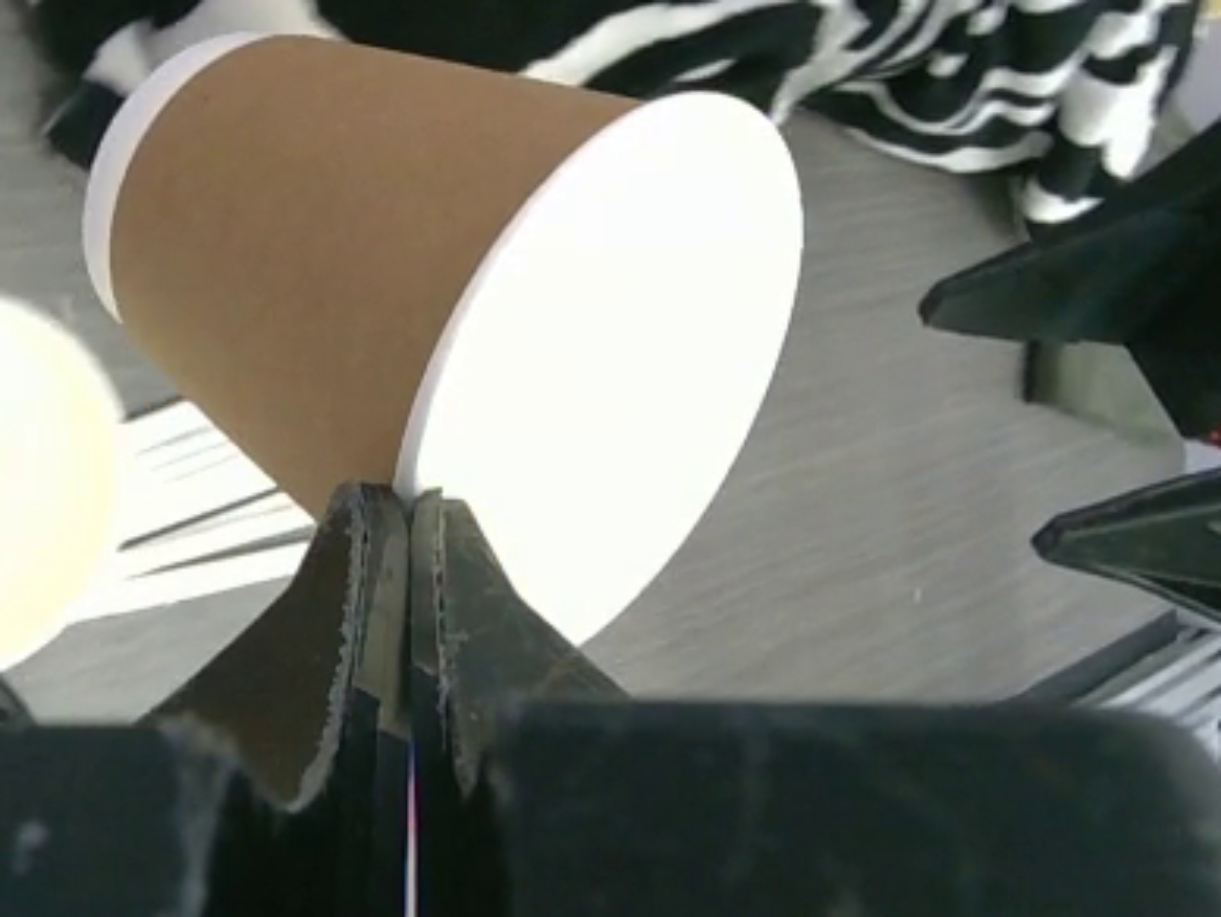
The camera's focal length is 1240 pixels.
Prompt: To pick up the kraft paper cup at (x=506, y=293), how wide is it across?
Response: about 0.062 meters

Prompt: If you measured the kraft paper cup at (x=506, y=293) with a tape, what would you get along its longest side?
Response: about 0.115 meters

